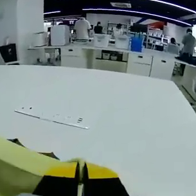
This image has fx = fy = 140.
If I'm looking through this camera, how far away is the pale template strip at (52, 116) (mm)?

439 mm.

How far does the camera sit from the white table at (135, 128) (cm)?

41.2 cm.

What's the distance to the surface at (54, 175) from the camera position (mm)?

82 mm.

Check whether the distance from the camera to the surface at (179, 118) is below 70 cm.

Yes.

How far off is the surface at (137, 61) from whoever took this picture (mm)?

2075 mm.

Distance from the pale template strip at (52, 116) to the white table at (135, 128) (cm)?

28.0 cm.

